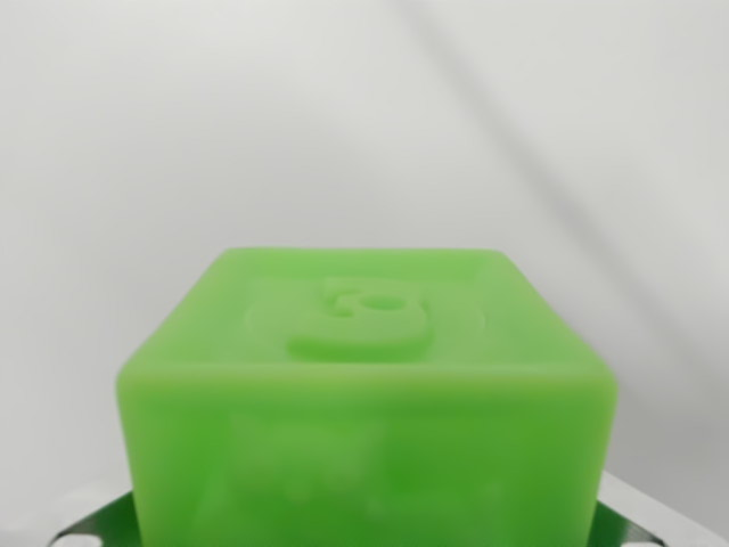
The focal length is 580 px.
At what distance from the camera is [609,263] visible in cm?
20.9

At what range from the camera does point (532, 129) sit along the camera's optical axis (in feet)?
0.64

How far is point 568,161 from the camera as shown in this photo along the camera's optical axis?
0.20 m

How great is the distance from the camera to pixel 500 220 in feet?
0.67

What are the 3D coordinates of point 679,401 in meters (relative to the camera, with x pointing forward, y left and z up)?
(0.225, -0.118, -0.049)

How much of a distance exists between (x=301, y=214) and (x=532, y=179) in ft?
0.27

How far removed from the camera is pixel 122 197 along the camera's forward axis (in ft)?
0.66

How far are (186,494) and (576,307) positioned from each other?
0.570ft

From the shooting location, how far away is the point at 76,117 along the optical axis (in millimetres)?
194

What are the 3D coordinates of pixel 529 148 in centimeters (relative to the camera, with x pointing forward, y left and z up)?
(19.7, -5.3, 4.3)

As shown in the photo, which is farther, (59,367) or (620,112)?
(59,367)

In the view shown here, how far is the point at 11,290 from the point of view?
212 mm

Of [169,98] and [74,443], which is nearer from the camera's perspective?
[169,98]

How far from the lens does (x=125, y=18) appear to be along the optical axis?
18.5cm

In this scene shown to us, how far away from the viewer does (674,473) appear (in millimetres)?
234

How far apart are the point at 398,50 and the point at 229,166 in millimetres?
68

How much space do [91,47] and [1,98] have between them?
0.04 m

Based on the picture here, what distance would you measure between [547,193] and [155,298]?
0.478ft

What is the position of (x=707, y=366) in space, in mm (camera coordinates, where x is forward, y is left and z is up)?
(221, -127, -35)

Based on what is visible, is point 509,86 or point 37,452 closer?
point 509,86

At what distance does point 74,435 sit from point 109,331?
0.05 metres
